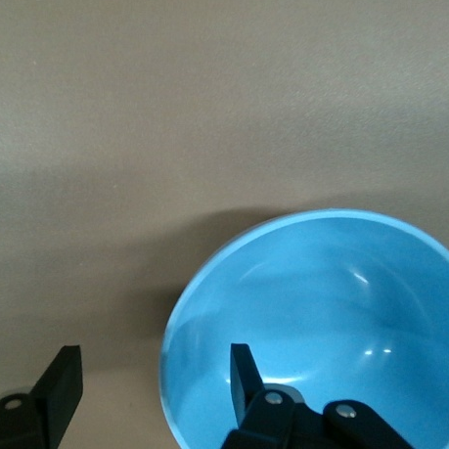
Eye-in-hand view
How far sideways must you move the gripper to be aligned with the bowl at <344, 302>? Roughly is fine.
0.09 m right
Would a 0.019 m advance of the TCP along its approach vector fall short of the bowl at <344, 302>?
yes
